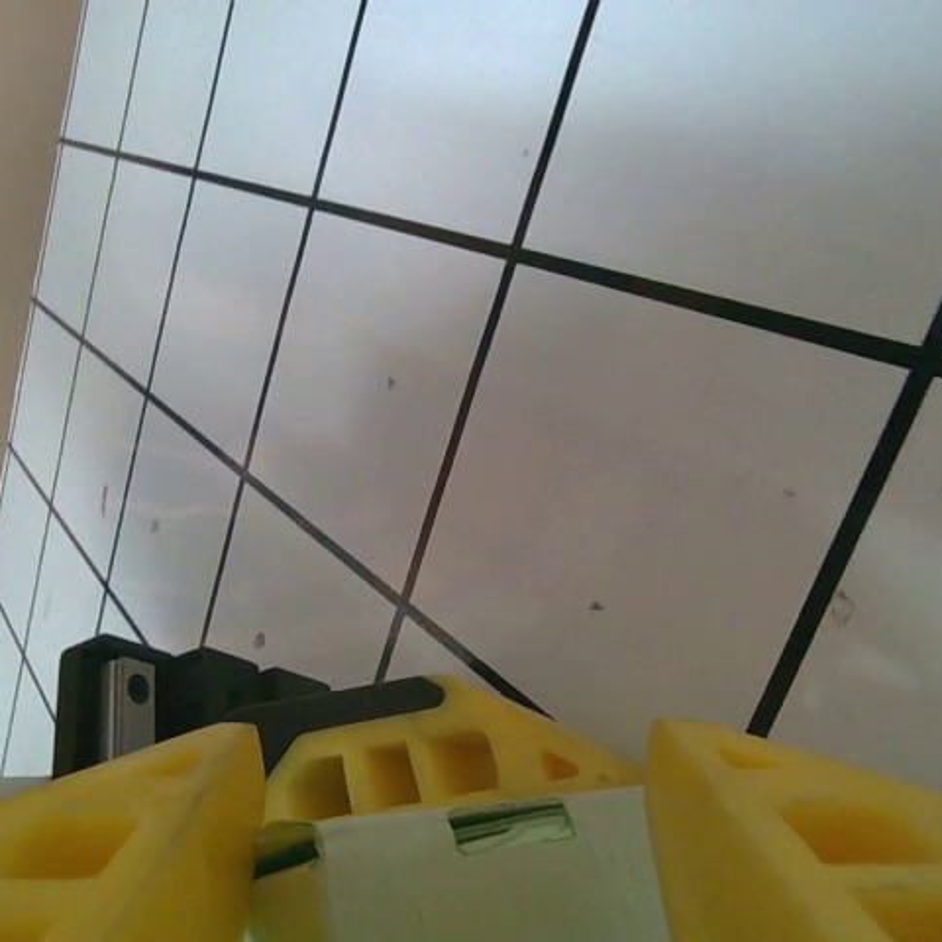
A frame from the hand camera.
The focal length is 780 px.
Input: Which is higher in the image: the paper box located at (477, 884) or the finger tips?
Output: the finger tips
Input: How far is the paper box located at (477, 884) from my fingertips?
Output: 1.3 centimetres
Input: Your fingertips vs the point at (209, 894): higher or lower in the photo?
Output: higher
